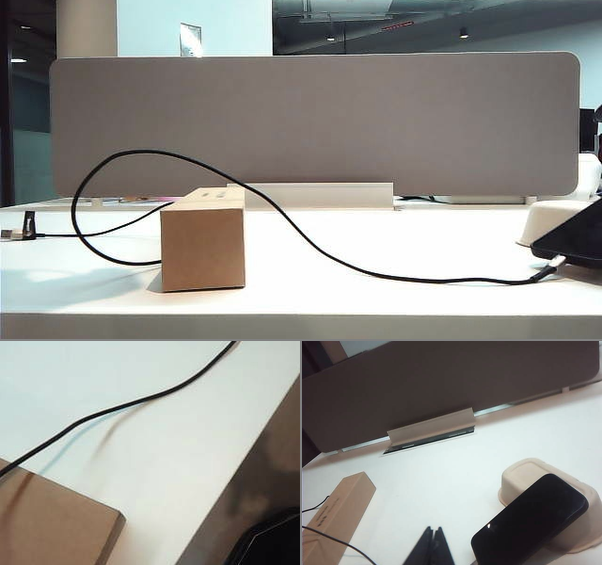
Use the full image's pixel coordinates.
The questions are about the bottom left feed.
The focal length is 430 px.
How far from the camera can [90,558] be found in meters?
0.29

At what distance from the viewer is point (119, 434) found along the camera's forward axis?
378 millimetres

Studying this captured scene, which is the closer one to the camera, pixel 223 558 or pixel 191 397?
pixel 191 397

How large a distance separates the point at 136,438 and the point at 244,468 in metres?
0.82

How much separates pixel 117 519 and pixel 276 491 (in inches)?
36.36

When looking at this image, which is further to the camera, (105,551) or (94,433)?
(94,433)

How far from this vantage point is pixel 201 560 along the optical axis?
1.09 m

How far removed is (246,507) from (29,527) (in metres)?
0.91

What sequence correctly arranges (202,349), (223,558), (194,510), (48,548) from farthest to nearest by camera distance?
(223,558), (202,349), (194,510), (48,548)

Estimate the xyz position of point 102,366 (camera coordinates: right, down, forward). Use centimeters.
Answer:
(-4.1, -7.7, 39.2)

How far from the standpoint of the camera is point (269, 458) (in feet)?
3.82

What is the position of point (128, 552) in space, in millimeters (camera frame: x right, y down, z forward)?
(-18, 82, 354)

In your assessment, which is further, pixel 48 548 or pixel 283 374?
pixel 283 374

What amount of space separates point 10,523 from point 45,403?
0.12 meters

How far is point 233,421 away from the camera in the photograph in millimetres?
386

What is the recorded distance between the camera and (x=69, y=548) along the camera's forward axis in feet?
0.95

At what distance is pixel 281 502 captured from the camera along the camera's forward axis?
1137 mm

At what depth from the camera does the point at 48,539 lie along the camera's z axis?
0.29 meters

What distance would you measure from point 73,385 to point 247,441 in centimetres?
16.0

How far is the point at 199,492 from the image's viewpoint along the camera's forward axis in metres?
0.37

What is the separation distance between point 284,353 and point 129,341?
0.14 metres

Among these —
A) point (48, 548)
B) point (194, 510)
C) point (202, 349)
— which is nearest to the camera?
point (48, 548)

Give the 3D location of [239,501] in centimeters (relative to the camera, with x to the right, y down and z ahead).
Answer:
(23.9, 13.1, 113.3)
